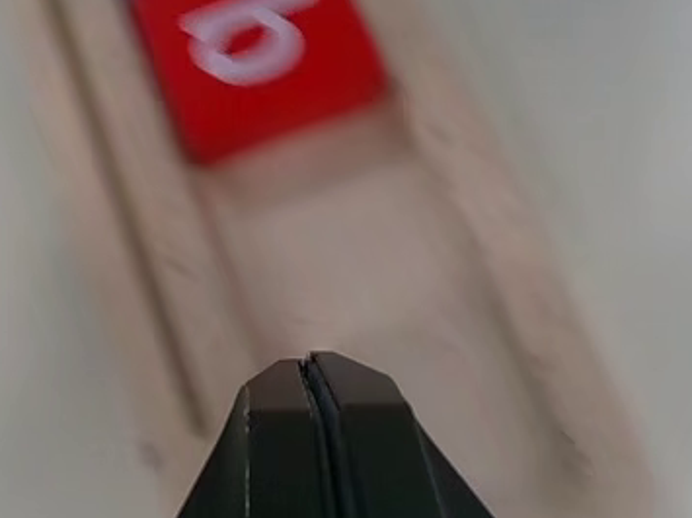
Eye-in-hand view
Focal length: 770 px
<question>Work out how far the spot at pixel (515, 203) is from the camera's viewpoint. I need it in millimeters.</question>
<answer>122 millimeters, roughly.</answer>
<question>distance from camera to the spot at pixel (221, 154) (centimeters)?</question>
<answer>The spot at pixel (221, 154) sits about 11.7 centimeters away.</answer>
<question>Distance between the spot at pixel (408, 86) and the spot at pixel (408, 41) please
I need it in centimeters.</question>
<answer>Looks like 0.7 centimeters.</answer>
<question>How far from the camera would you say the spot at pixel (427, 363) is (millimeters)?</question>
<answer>Depth: 112 millimeters.</answer>
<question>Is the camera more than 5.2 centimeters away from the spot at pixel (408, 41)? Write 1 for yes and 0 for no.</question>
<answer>1</answer>
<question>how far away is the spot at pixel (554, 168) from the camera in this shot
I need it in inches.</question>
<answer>Depth: 4.9 inches.</answer>
